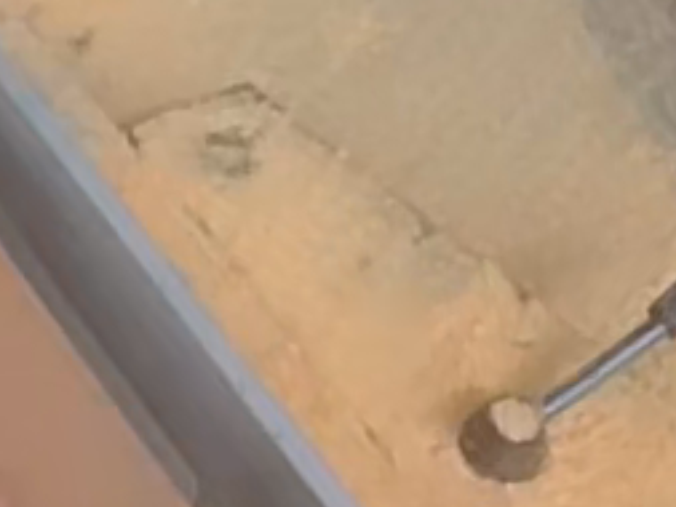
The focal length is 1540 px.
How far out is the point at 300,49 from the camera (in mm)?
861

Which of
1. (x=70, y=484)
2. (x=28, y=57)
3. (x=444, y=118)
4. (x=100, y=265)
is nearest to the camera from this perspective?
(x=70, y=484)

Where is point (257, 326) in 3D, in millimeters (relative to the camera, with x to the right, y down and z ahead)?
(-34, 31, 659)

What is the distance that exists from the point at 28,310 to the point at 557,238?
27.7 cm

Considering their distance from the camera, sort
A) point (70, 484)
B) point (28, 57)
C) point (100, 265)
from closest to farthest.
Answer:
1. point (70, 484)
2. point (100, 265)
3. point (28, 57)

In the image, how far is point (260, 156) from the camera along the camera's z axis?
0.724 meters

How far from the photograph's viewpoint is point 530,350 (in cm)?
66.8

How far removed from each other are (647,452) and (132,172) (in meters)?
0.259

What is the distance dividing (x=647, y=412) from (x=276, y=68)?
0.301 m

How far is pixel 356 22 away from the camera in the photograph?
878 mm

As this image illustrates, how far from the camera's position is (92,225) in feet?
2.208

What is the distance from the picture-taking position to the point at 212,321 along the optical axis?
652mm

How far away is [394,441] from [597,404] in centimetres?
9.2

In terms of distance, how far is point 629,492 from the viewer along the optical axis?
626 millimetres

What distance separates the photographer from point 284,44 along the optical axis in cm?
86.3

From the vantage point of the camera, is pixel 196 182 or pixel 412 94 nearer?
pixel 196 182

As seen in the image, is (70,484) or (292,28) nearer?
(70,484)

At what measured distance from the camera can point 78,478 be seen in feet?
1.890

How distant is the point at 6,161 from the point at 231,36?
0.608 ft

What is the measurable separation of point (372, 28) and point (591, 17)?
131 millimetres

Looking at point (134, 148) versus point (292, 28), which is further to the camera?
point (292, 28)

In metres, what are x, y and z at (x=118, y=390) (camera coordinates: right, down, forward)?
(-0.101, 0.063, 0.704)

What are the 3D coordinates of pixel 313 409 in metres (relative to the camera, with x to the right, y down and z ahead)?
(-0.010, 0.064, 0.635)
